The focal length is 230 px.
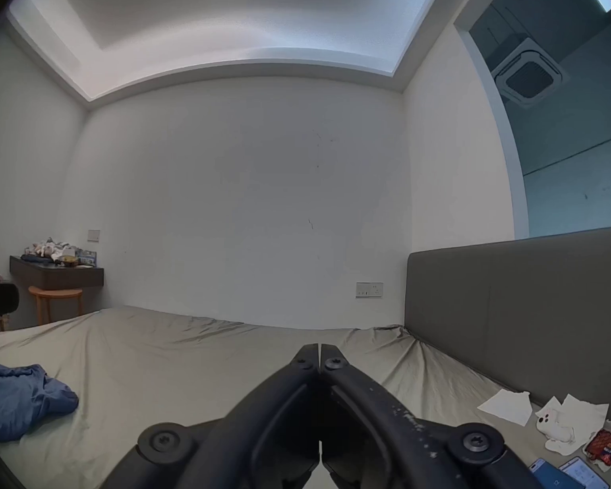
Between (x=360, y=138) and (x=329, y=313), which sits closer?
(x=329, y=313)

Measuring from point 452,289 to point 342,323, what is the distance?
2.364 ft

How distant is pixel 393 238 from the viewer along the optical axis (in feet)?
4.611

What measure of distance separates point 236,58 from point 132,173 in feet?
4.028

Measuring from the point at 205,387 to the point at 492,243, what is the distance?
1.105m

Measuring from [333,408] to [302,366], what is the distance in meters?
0.022

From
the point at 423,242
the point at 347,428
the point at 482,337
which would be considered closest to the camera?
the point at 347,428

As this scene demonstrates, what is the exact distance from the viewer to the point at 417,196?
1349 millimetres

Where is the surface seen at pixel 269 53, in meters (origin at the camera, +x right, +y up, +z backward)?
(-0.338, 1.584, -1.423)

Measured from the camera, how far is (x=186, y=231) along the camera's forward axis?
4.512 feet

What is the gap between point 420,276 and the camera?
1.161 m

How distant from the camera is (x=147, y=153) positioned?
1417mm

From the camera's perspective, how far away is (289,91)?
4.925 feet

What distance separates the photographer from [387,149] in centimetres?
146.8

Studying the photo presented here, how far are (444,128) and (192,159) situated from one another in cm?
163.9

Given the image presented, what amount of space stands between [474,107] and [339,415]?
4.057ft

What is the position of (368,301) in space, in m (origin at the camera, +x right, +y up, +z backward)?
(0.397, -0.364, -1.364)

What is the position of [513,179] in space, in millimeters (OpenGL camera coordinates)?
(763, 251, -573)

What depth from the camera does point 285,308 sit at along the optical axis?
1349 mm

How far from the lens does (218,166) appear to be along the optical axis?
1422 mm

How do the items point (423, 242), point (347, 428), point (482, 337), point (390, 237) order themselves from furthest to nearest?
point (390, 237), point (423, 242), point (482, 337), point (347, 428)

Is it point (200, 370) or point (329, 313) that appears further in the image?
point (329, 313)

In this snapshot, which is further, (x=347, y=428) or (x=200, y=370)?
(x=200, y=370)
